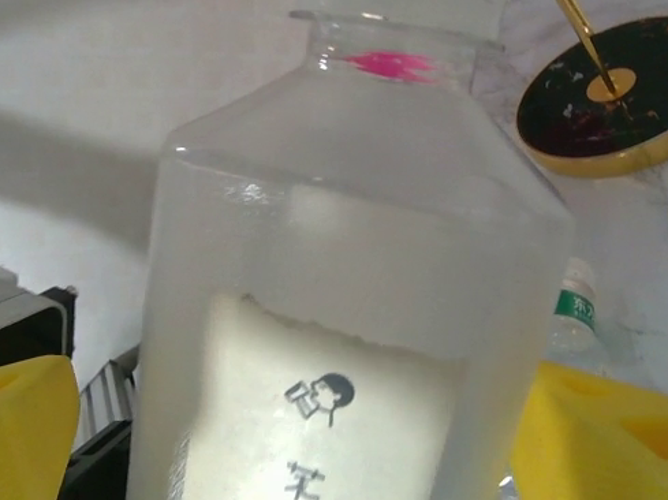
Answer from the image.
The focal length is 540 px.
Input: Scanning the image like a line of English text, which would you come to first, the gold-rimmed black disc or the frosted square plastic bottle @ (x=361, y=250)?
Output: the frosted square plastic bottle
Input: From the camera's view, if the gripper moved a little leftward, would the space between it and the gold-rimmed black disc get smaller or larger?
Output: larger
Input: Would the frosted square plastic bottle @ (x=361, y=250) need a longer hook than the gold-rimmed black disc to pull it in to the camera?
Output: no
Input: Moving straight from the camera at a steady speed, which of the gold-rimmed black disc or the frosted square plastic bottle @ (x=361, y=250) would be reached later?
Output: the gold-rimmed black disc
